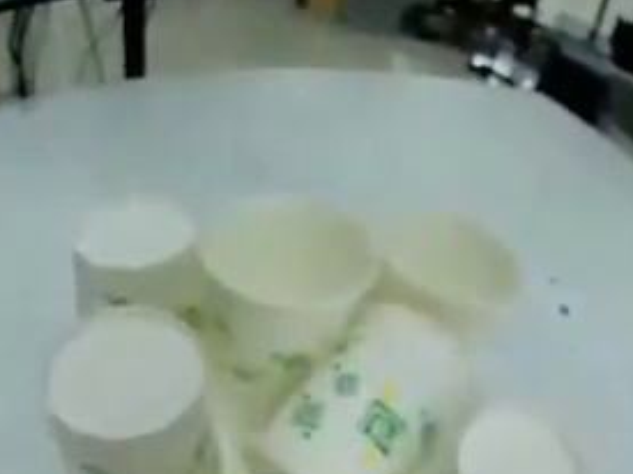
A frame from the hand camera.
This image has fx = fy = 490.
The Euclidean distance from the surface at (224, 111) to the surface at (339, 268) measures 373 mm.
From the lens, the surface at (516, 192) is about 503 mm away.
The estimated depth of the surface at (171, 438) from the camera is 130 mm.
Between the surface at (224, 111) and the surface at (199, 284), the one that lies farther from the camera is the surface at (224, 111).
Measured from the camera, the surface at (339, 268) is 200 mm away.
